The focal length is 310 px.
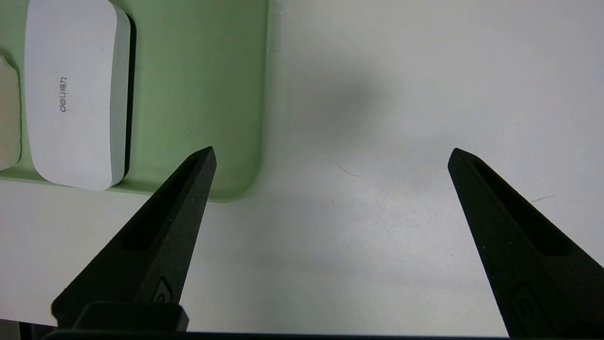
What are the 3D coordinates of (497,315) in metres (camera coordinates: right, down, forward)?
(0.149, 0.109, 0.235)

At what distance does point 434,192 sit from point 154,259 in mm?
200

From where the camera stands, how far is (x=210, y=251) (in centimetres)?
24.4

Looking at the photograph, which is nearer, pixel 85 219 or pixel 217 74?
pixel 217 74

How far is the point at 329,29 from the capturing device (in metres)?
0.213

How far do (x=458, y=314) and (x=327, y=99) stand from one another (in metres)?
0.193

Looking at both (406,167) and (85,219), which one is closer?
(406,167)

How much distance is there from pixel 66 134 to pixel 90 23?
0.075 metres

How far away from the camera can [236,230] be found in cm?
24.0

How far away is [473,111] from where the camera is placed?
214 mm

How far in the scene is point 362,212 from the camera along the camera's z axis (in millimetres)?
231

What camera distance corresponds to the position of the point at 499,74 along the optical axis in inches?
8.24

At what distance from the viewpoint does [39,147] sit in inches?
8.37

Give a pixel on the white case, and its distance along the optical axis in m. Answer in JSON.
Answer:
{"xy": [71, 89], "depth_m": 0.201}

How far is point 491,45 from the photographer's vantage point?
8.15 inches

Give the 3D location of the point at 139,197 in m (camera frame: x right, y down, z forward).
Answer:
(-0.132, 0.019, 0.245)

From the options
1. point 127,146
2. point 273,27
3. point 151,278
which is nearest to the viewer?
point 151,278

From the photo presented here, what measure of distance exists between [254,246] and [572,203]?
0.770ft
